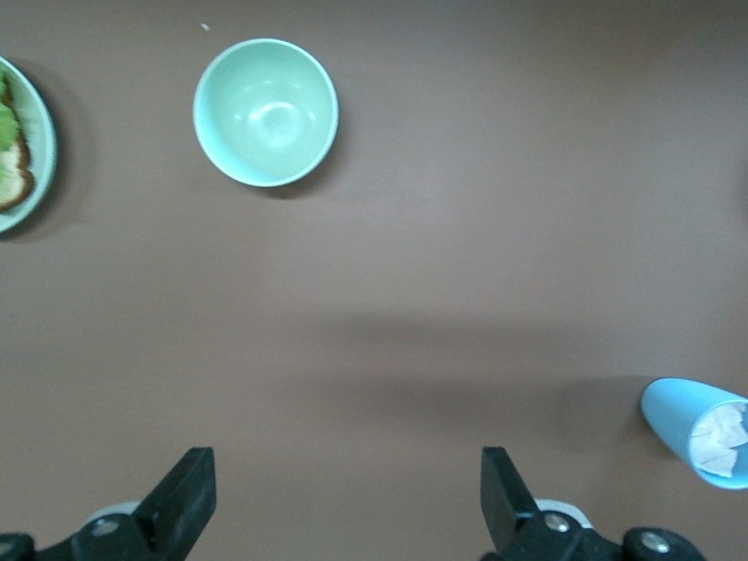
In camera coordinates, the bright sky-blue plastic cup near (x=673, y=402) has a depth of 42.2cm.
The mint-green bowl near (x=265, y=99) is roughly 13.8cm across.
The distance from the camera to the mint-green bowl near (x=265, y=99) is 45.6cm.
